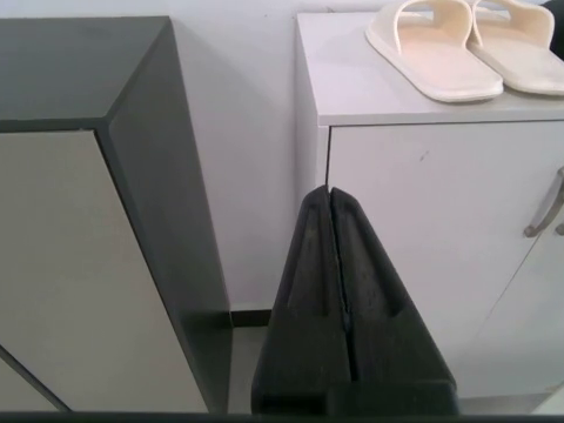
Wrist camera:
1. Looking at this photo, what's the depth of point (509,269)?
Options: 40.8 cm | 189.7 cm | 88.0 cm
40.8 cm
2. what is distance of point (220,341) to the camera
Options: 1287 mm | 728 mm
728 mm
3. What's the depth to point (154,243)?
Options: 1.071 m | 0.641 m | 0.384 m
0.384 m
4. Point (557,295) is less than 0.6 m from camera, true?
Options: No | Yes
Yes
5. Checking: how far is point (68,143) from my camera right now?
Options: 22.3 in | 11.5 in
11.5 in
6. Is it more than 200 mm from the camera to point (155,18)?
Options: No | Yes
Yes
